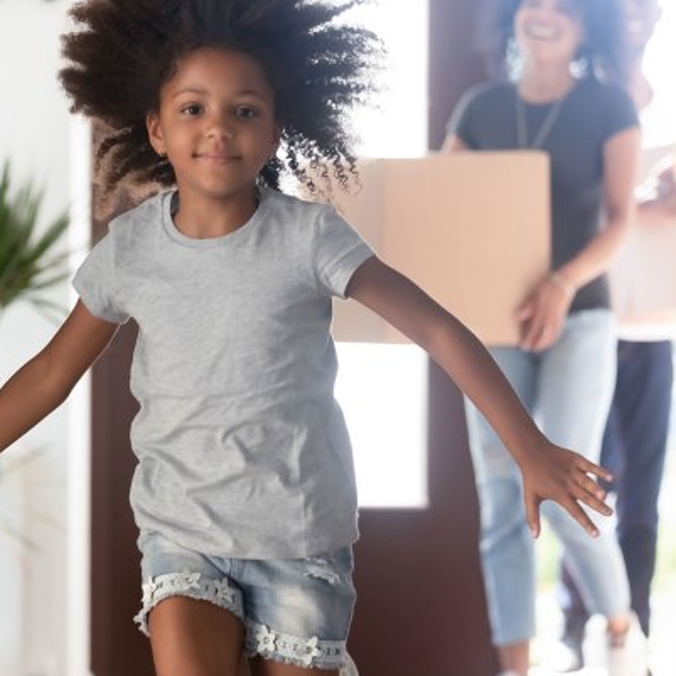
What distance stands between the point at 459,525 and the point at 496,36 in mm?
1319

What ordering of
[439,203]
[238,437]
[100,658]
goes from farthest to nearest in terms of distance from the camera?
[100,658], [439,203], [238,437]

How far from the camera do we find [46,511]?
7.42m

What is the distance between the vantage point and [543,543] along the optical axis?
11.7 meters

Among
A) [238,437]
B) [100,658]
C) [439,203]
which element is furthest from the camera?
[100,658]

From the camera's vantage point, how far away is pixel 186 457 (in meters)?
3.85

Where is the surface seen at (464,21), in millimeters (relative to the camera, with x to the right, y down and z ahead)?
(288, -721, 7880)

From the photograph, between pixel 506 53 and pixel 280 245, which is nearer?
pixel 280 245

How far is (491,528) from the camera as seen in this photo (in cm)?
679

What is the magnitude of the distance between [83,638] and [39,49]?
4.35 ft

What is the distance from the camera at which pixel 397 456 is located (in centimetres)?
797

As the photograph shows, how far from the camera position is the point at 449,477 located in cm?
793

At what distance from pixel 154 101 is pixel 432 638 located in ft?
13.0

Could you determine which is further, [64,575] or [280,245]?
[64,575]

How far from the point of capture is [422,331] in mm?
3836

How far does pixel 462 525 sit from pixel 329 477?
406cm

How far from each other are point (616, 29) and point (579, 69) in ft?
1.08

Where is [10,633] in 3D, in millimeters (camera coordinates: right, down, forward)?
(-706, 637, 7479)

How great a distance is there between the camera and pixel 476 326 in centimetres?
657

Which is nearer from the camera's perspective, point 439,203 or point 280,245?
point 280,245

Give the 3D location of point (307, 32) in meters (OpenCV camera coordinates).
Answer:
(-0.04, -0.37, 4.16)

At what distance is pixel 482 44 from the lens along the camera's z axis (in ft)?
23.7

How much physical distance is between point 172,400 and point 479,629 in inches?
162
